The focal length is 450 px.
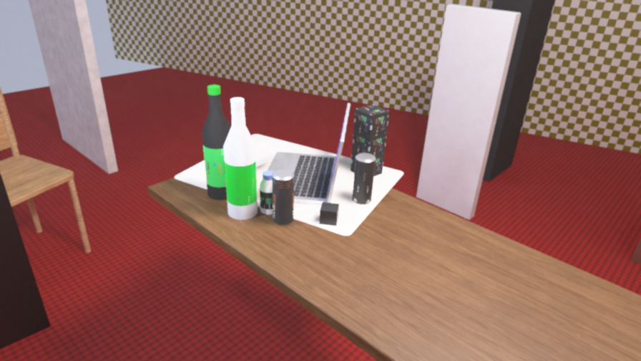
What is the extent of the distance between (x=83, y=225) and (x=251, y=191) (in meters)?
1.581

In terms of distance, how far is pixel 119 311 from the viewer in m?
2.010

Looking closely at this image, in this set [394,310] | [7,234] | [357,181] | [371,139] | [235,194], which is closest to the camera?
[394,310]

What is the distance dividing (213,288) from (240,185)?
122.3cm

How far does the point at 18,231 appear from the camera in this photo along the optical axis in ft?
5.530

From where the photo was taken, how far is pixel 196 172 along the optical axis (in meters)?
1.359

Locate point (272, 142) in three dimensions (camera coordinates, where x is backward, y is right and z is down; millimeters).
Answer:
(-1577, -166, -131)

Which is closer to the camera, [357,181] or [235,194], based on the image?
[235,194]

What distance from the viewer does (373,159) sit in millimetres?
1173

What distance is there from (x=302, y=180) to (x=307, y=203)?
11.2cm

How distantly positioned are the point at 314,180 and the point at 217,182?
0.281 meters

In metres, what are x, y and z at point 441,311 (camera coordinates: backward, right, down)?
(-0.882, 0.237, 0.255)

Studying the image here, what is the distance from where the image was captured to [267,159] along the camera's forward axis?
1418 millimetres

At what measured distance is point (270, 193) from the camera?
3.736 ft

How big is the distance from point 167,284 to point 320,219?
1.345 m

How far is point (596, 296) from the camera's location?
0.938 m

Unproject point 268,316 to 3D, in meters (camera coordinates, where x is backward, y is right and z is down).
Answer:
(-2.014, -0.231, 0.607)

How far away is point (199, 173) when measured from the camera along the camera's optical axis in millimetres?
1351

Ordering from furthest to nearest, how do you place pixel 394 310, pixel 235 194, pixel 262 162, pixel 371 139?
pixel 262 162, pixel 371 139, pixel 235 194, pixel 394 310

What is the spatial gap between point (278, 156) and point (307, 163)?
0.343 ft

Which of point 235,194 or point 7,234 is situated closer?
point 235,194

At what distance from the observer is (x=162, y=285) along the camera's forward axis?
85.38 inches

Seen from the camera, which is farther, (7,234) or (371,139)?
(7,234)
